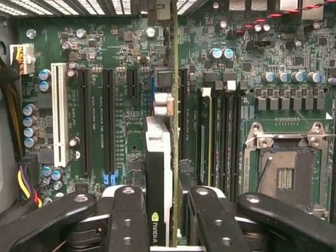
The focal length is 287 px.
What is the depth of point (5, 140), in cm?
22.9
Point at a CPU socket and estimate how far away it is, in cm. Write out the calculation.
Location: (284, 171)
Endpoints: (243, 165), (326, 169)
Span in the image = √((326 − 243)² + (169 − 165)²) = 83 px
Physical span ≈ 7.6 cm
Distance from the camera = focal length × physical span / span in the image = 287 × 7.6 / 83 = 26.3 cm
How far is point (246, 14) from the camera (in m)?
0.24
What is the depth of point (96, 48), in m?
0.24
